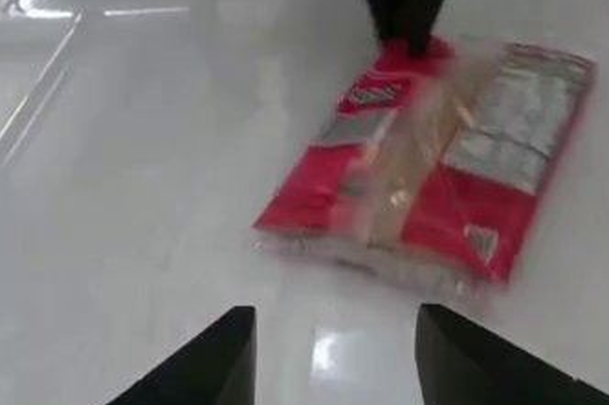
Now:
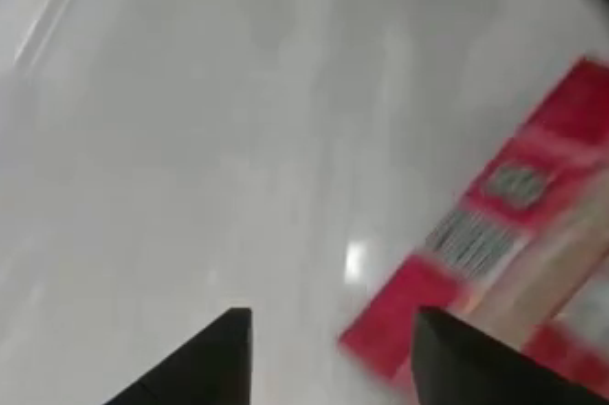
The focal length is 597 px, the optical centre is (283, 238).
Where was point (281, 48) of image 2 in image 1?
[202, 74]
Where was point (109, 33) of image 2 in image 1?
[38, 66]
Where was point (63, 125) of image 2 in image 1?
out of view
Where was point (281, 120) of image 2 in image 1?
[195, 133]
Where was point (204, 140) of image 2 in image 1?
[117, 152]
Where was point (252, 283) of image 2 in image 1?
[147, 279]
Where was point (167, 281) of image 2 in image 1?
[60, 280]
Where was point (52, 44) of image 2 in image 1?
out of view
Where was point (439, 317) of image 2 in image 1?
on the gripper
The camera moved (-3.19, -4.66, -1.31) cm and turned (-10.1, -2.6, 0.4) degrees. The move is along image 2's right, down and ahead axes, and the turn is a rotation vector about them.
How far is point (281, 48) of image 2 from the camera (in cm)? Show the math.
Match in image 1: (202, 74)
Lens distortion: small
Corrected for the turn = (202, 74) rotated by (10.1, 2.6, -0.4) degrees = (223, -44)
Shift in y = -44 − 48 = -92 px
Pixels from centre = -44 − 238 = -282 px
Depth = (focal length × move down − pixels from centre × move ahead) ÷ shift = (597 × (-4.66) − (-282) × (-1.31)) ÷ (-92) = (-2782.02 − 369.42) ÷ (-92) = -3151.44 ÷ (-92) = 34.3 cm
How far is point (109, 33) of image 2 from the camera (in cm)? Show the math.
Match in image 1: (38, 66)
Lens distortion: small
Corrected for the turn = (38, 66) rotated by (10.1, 2.6, -0.4) degrees = (52, -49)
Shift in y = -49 − 33 = -82 px
Pixels from centre = -49 − 238 = -287 px
Depth = (focal length × move down − pixels from centre × move ahead) ÷ shift = (597 × (-4.66) − (-287) × (-1.31)) ÷ (-82) = (-2782.02 − 375.97) ÷ (-82) = -3157.99 ÷ (-82) = 38.5 cm
